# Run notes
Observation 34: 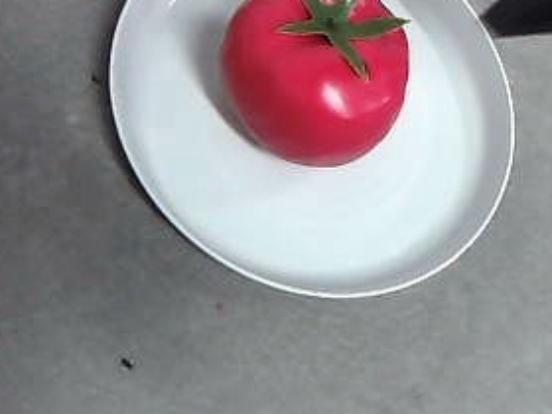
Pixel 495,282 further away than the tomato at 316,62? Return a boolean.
true
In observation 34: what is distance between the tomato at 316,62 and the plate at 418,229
about 98 mm
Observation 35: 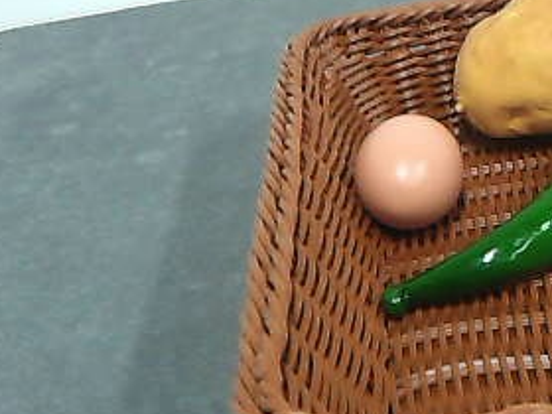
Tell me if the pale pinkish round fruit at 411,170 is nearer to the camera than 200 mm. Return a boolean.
false
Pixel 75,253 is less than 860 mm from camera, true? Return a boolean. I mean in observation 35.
true
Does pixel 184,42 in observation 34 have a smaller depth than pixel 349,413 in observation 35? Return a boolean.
false
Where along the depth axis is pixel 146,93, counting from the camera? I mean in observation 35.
about 581 mm
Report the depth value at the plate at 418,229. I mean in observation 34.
about 412 mm
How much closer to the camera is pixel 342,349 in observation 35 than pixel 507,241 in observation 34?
151 mm
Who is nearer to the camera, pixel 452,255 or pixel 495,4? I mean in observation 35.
pixel 452,255
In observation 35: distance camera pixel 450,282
about 305 mm
